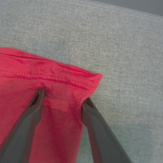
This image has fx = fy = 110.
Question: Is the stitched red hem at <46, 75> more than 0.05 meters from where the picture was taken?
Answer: Yes

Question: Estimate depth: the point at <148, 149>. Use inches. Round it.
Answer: 5 inches

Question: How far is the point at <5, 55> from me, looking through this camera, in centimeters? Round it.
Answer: 11 centimeters

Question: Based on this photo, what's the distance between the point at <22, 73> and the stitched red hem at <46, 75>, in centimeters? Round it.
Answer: 3 centimeters

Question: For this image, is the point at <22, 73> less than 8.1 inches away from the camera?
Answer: Yes

